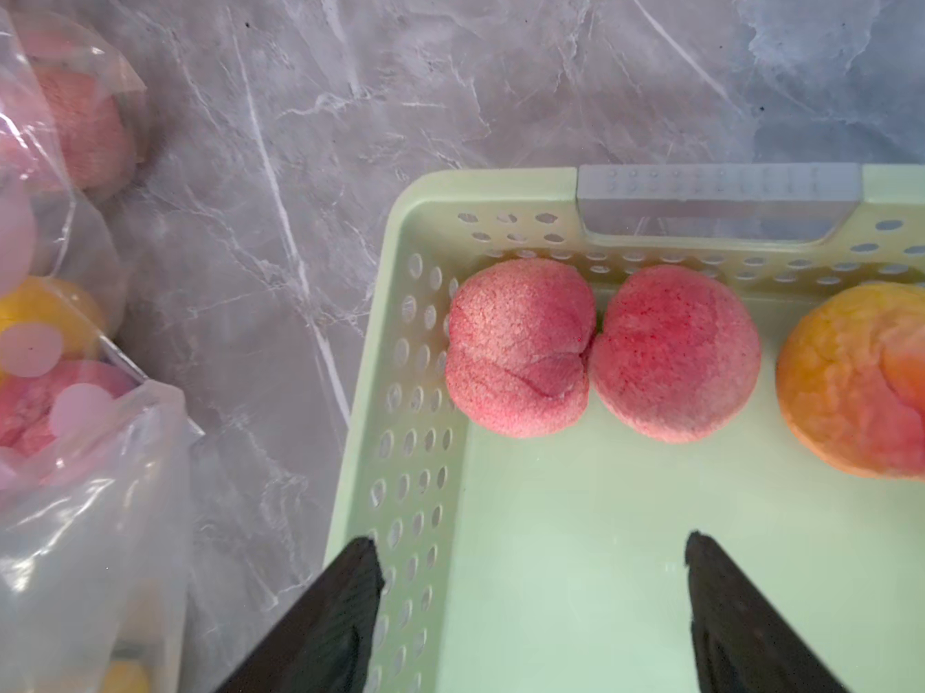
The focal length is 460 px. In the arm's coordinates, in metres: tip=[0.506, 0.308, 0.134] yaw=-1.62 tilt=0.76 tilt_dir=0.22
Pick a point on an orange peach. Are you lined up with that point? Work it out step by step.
Orange peach: pixel (895, 382)
Spot straight below the gripper: (595, 495)
Error right in the image ≈ 0.093 m
Error up in the image ≈ 0.039 m
Image right, in the arm's axes = (cos(yaw), sin(yaw)) = (cos(-1.62), sin(-1.62)) = (-0.049, -0.999)
Image up, in the arm's axes = (-sin(yaw), cos(yaw)) = (0.999, -0.049)
Move = error right × image right + error up × image up = 0.093 × (-0.049, -0.999) + 0.039 × (0.999, -0.049) = (0.034, -0.095) m
Target = tip + move = (0.506, 0.308) + (0.034, -0.095) = (0.540, 0.213) m
Length of the move = √(0.034² + (-0.095)²) = 0.101 m
Lined up (within 0.02 m)? 0.101 ≥ 0.02, so no
